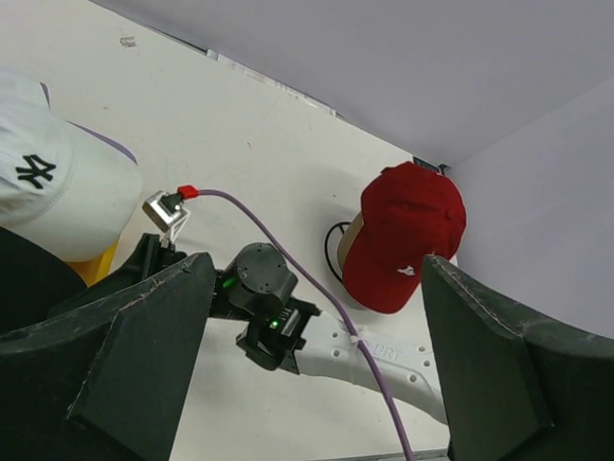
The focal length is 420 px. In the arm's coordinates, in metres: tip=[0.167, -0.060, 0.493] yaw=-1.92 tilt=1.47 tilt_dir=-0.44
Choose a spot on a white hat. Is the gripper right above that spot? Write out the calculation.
White hat: pixel (69, 185)
Going straight down, the gripper lands at: (68, 403)
Offset right in the image ≈ -0.079 m
Offset up in the image ≈ 0.214 m
Image right, in the arm's axes = (cos(yaw), sin(yaw)) = (cos(-1.92), sin(-1.92)) = (-0.342, -0.940)
Image up, in the arm's axes = (-sin(yaw), cos(yaw)) = (0.940, -0.342)
Move = offset right × image right + offset up × image up = -0.079 × (-0.342, -0.940) + 0.214 × (0.940, -0.342) = (0.228, 0.001) m
Goal = tip + move = (0.167, -0.060) + (0.228, 0.001) = (0.395, -0.059) m
Length of the move = √(0.228² + 0.001²) = 0.228 m
Lined up (within 0.02 m)? 0.228 ≥ 0.02, so no
